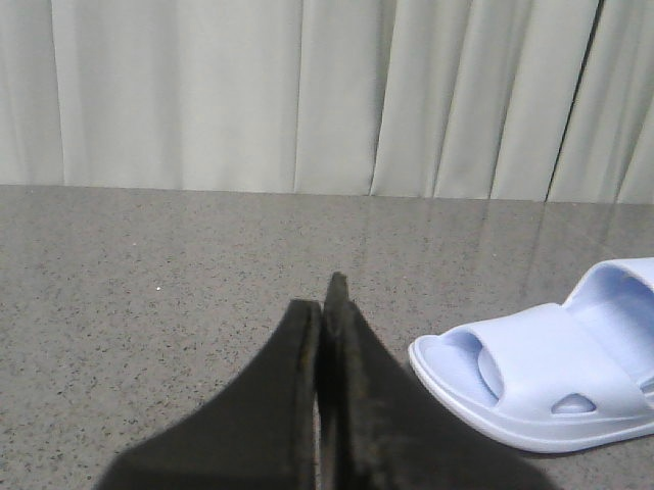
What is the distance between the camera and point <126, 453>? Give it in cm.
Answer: About 5.8 cm.
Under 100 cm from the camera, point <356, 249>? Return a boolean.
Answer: True
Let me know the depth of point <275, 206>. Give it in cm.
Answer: About 69.6 cm.
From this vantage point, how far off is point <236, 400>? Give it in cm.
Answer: About 7.4 cm.
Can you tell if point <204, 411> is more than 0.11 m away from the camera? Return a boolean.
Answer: False
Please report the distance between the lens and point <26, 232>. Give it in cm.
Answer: About 56.7 cm.
